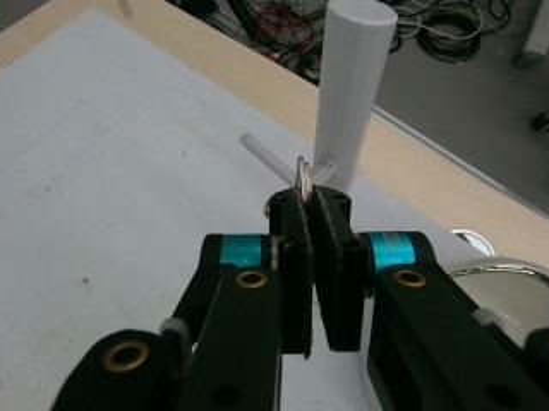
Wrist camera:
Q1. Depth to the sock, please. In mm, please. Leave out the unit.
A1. no sock visible

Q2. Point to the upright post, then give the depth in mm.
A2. column 350, row 95, 128 mm

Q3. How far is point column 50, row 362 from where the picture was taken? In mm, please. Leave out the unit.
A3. 307

